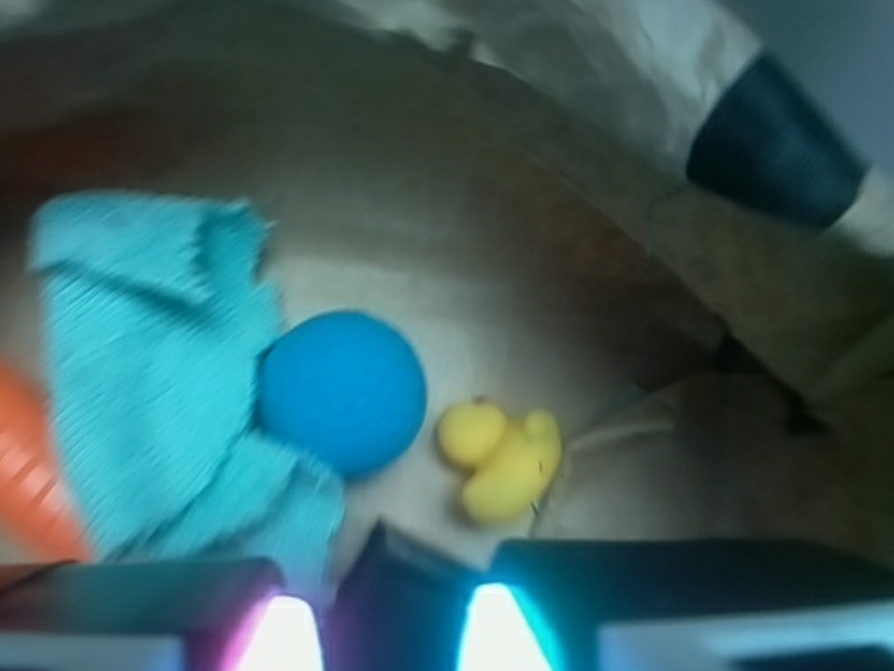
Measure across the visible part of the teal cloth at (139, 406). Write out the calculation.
Physical span ≈ 4.7 cm
Edges: (54, 431), (255, 373)
Span in the image = √((255 - 54)² + (431 - 373)²) = 209 px
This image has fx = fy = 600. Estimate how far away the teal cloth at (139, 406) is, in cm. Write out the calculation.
Depth = focal length × physical span / span in the image = 600 × 4.7 / 209 = 13.5 cm
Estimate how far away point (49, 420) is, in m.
0.15
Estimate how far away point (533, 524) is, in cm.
17.5
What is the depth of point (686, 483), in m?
0.18
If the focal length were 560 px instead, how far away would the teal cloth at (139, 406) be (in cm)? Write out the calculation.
Depth = focal length × physical span / span in the image = 560 × 4.7 / 209 = 12.6 cm
